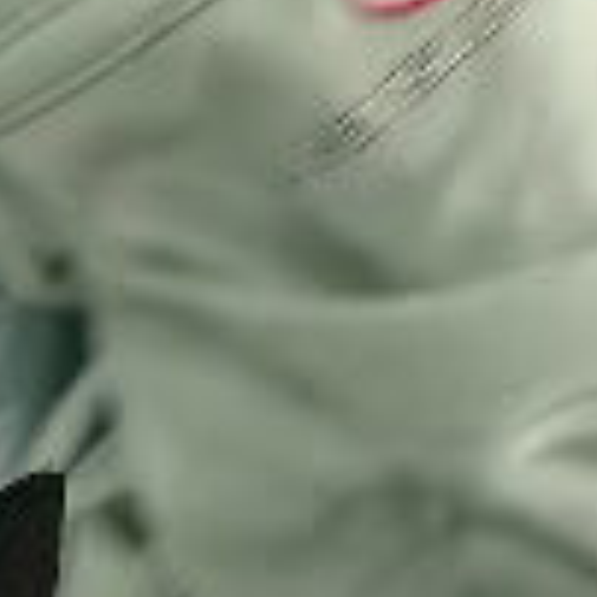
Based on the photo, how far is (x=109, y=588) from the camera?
0.940 feet

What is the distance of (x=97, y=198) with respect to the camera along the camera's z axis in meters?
0.253

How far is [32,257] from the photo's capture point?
0.253 meters

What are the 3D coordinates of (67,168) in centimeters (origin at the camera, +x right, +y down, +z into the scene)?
(-4.0, -2.2, 24.7)

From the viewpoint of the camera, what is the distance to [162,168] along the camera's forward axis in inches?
9.90

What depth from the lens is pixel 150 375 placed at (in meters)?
0.266

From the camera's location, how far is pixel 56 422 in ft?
0.874

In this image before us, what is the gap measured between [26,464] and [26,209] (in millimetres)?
48

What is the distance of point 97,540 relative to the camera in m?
0.281

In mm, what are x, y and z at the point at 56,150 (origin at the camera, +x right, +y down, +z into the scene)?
(-41, -25, 245)

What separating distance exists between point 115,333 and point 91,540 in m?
0.044

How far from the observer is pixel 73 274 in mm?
261

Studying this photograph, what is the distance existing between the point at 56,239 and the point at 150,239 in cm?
1.7

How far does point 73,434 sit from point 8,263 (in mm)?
39

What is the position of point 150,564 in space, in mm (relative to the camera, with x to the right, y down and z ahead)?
(-30, 54, 291)

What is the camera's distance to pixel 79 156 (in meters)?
0.247
